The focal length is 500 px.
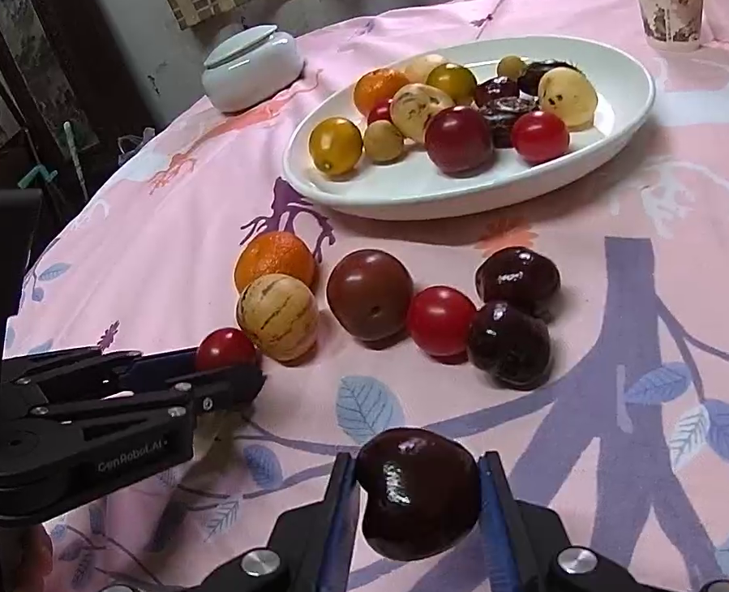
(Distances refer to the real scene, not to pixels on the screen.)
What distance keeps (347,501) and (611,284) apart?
157mm

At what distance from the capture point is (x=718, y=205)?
0.662 feet

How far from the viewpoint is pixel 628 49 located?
364 mm

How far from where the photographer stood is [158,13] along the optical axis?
4.466 ft

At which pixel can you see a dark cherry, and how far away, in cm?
(420, 494), 10.3 cm

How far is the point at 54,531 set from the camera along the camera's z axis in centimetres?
22.1

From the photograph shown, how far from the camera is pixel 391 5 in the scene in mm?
1121

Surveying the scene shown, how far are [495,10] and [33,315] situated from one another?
62.6cm

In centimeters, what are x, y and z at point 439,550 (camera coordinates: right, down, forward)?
(1.7, 6.0, 10.6)

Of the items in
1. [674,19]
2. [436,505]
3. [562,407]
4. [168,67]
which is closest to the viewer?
[436,505]

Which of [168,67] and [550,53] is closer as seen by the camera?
[550,53]

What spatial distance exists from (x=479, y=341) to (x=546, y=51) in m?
0.303

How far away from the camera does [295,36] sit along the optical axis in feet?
4.194

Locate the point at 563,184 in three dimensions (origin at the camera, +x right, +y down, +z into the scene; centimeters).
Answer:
(9.9, -5.8, 23.6)

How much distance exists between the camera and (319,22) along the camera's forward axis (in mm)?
1222

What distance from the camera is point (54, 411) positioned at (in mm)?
157

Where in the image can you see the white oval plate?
[623, 124]

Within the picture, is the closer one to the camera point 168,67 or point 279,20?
point 279,20

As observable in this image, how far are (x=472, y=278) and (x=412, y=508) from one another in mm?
148
